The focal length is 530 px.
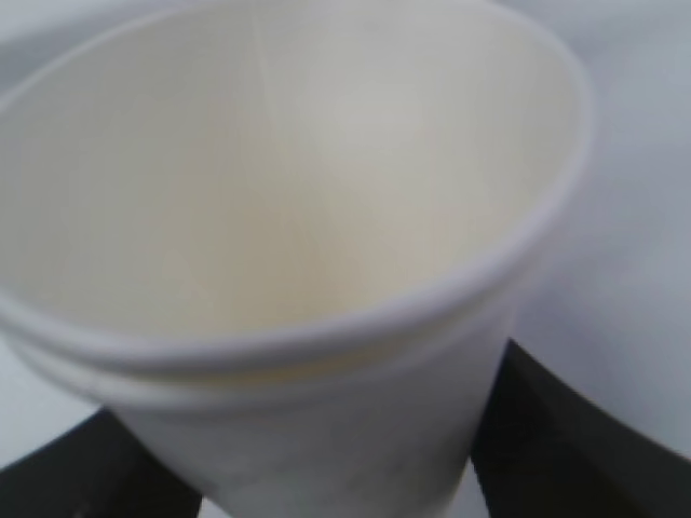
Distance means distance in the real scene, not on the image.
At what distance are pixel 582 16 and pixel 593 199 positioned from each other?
0.422 ft

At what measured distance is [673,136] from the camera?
0.219 metres

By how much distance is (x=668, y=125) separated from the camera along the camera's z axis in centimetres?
22.3

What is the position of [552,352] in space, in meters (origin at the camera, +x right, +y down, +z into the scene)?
(0.066, 0.037, 0.173)

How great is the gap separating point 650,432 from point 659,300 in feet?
0.149

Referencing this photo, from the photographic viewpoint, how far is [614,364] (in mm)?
167

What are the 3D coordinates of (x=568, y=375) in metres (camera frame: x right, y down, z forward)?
(0.069, 0.043, 0.168)

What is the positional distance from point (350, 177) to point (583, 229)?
116 mm

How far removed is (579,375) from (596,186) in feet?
0.267

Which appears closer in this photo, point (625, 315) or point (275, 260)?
point (275, 260)

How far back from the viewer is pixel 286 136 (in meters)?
0.123

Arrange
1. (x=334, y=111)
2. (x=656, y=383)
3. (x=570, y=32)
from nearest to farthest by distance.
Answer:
(x=334, y=111), (x=656, y=383), (x=570, y=32)

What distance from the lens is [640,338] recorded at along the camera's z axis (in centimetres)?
17.1

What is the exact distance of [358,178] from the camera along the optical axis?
0.409 feet

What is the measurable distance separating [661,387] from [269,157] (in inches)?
5.29

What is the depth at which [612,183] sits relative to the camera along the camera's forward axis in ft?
0.690

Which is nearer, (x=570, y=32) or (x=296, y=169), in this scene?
(x=296, y=169)

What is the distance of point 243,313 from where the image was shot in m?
0.132

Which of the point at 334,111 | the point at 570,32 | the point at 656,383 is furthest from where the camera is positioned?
the point at 570,32

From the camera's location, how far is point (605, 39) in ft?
0.873

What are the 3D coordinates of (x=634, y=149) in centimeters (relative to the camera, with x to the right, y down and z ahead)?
(11.7, -3.7, 21.9)
